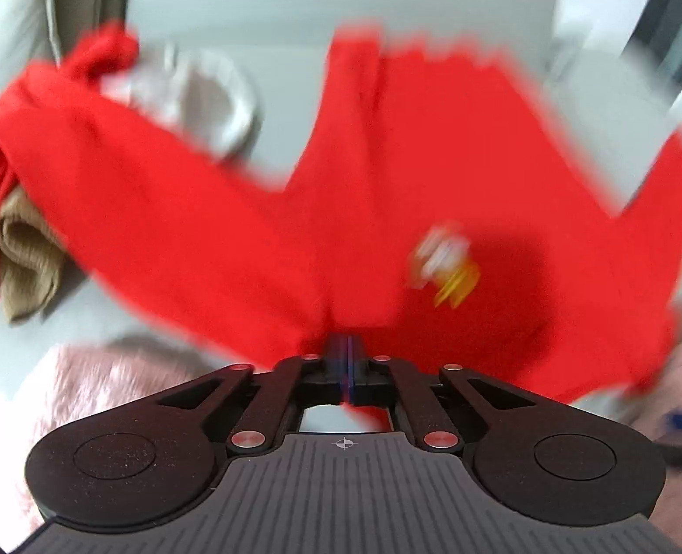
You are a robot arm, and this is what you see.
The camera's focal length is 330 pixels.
(1) Does the spot at pixel <152, 29> appear closer to the camera than the spot at pixel <362, 163> in this picture? True or false?
Solution: False.
(2) distance camera the spot at pixel <203, 29>
Report lengths in cm.
Solution: About 42.1cm.
(3) How far off is the sweatshirt @ <385, 191> from whoever took this picture, in cm?
Solution: About 26.0cm.
(4) camera to the spot at pixel <203, 105> distance pls
Report lengths in cm.
Solution: About 28.4cm.
(5) distance from camera to the spot at pixel <366, 144>, in cm?
Solution: About 29.2cm.
(6) depth of the spot at pixel <303, 117>
Report lengths in cm.
Solution: About 32.0cm.
(7) dist the sweatshirt @ <385, 191> to the spot at pixel <303, 117>, in cm?
Solution: About 14.1cm.
